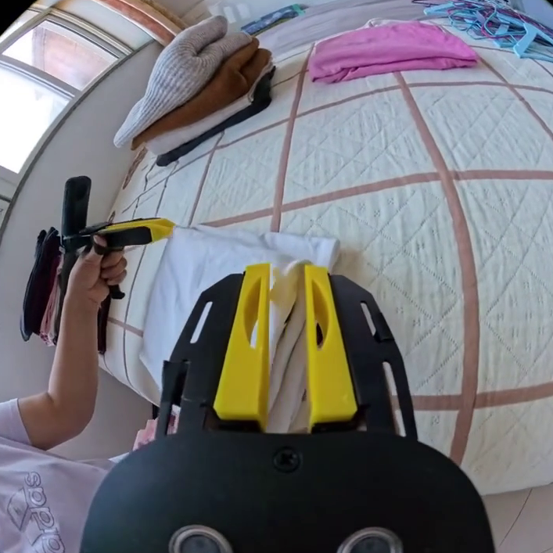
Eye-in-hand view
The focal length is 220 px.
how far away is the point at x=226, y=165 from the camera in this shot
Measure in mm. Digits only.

368

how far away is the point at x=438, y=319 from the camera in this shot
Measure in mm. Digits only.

134

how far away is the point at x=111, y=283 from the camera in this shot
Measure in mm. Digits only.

275

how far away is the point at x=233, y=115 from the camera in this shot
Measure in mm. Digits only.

393

